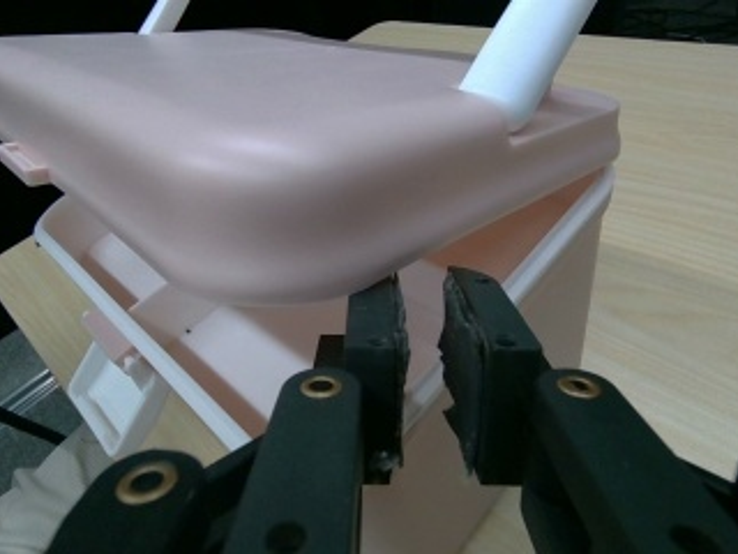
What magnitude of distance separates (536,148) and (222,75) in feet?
0.300

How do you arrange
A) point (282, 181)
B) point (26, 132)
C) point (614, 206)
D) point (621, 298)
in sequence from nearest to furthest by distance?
point (282, 181), point (26, 132), point (621, 298), point (614, 206)

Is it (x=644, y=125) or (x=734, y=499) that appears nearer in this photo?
(x=734, y=499)

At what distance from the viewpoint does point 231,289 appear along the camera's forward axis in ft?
0.282

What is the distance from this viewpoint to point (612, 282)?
0.978ft

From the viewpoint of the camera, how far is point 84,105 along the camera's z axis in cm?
11.8

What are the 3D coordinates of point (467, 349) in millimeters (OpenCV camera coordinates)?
(16, 12, 83)

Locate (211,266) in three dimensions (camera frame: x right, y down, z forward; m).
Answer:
(-0.027, -0.002, 0.086)

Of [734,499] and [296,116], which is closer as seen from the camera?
[734,499]

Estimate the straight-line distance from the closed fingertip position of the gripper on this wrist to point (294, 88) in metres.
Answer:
0.058

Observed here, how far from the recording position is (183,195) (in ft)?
0.312

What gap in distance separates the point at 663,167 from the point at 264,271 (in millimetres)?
369

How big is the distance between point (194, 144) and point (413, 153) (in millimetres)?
39

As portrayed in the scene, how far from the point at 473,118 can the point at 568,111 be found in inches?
2.74

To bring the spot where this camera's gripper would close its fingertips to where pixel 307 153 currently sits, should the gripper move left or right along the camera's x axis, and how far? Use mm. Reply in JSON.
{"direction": "left", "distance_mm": 20}

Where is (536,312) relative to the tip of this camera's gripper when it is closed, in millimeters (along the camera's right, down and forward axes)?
(44, 5, 48)

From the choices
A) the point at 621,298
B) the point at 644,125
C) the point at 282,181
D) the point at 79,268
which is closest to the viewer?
the point at 282,181

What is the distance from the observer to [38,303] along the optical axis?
41.8cm

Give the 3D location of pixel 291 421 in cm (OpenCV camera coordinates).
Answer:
(-1.0, 1.8, 6.2)

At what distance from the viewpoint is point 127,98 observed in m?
0.109

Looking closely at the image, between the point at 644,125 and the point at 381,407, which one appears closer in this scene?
the point at 381,407

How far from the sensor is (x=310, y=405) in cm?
6.5

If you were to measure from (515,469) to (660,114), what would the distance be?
1.403ft

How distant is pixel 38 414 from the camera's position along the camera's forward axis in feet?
3.852

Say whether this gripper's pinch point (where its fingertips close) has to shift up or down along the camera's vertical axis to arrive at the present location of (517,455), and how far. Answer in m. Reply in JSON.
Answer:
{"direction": "down", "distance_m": 0.021}

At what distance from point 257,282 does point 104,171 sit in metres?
0.050

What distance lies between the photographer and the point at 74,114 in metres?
0.121
